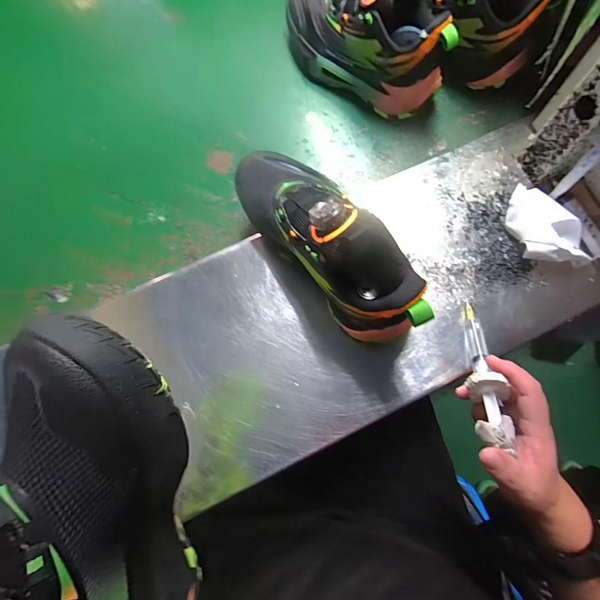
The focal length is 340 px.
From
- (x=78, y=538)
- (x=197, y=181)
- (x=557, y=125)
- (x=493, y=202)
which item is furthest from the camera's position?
(x=197, y=181)

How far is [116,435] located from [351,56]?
1.505ft

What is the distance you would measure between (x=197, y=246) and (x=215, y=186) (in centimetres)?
8.2

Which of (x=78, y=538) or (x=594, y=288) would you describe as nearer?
(x=78, y=538)

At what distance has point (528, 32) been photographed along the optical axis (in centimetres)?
36.7

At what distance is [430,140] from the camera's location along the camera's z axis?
1.433 feet

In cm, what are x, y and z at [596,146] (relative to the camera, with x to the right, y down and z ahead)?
(28.8, -14.7, 30.5)

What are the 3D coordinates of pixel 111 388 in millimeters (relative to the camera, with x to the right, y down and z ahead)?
(-80, 39, 156)

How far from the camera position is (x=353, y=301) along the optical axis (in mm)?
264

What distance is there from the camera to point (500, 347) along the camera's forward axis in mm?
340

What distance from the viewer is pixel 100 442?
15.7 centimetres

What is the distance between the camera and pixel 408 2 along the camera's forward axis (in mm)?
367

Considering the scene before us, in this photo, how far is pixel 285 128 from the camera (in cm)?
46.0

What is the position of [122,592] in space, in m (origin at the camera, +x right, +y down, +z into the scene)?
(-0.091, 0.154, 0.183)

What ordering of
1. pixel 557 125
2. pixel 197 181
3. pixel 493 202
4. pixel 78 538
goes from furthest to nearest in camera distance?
pixel 197 181, pixel 493 202, pixel 557 125, pixel 78 538

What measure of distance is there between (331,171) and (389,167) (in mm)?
74

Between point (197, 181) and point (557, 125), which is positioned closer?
point (557, 125)

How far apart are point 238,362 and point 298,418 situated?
8.3 centimetres

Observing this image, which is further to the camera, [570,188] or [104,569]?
[570,188]

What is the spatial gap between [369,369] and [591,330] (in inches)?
47.51

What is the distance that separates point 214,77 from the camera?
1.651 ft

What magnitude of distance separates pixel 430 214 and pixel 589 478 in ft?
3.64

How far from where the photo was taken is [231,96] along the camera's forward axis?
0.49 meters
